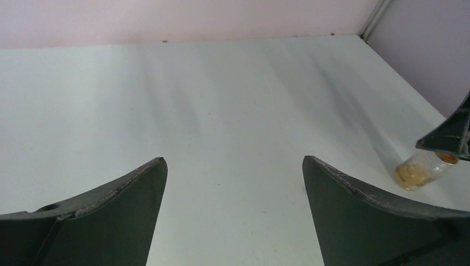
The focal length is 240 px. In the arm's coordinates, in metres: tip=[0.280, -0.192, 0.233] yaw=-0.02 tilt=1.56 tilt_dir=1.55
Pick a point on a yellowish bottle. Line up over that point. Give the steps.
Yellowish bottle: pixel (428, 164)
Going straight down, the gripper lands at: (207, 251)
Error right in the image ~ 0.351 m
Error up in the image ~ 0.130 m
Image right, in the arm's axes = (cos(yaw), sin(yaw)) = (cos(-0.02), sin(-0.02)) = (1.000, -0.020)
Image up, in the arm's axes = (-sin(yaw), cos(yaw)) = (0.020, 1.000)
Move = error right * image right + error up * image up = 0.351 * (1.000, -0.020) + 0.130 * (0.020, 1.000) = (0.354, 0.123) m
New position = tip + move = (0.280, -0.192) + (0.354, 0.123) = (0.634, -0.069) m
Length of the move = sqrt(0.354**2 + 0.123**2) = 0.375 m
Lined up to begin with (within 0.02 m)? 0.375 >= 0.02, so no
